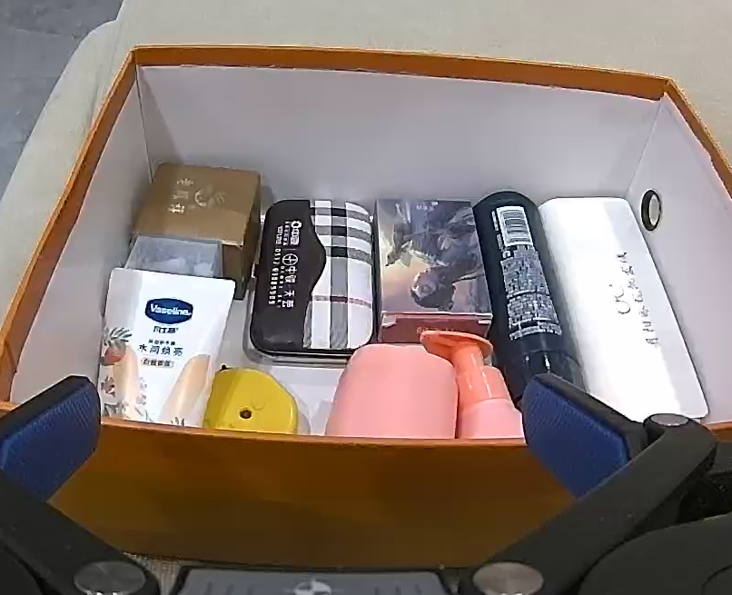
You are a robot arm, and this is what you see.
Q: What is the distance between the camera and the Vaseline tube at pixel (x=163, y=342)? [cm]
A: Around 30 centimeters.
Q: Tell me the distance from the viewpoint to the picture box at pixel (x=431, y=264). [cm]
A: Around 35 centimeters.
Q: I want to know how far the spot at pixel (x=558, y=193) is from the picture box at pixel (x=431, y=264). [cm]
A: Around 9 centimeters.
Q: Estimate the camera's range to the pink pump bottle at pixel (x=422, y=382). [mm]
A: Around 282 millimeters.
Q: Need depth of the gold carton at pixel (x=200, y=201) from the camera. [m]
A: Around 0.35 meters.
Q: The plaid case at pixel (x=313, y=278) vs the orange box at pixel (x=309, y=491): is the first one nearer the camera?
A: No.
